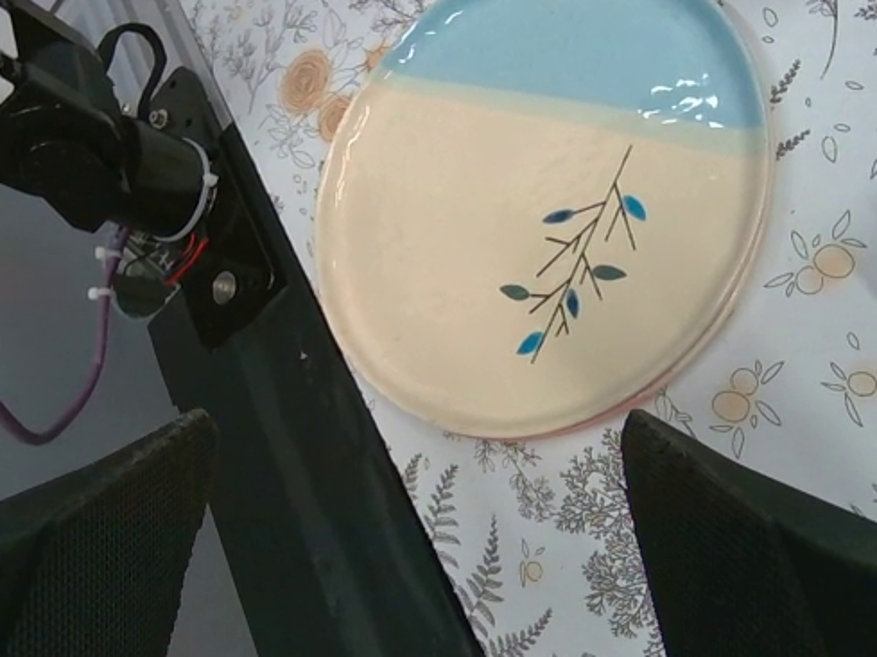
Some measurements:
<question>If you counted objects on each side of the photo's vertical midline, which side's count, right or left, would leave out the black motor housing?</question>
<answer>Right</answer>
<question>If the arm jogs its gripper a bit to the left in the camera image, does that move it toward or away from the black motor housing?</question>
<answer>Toward</answer>
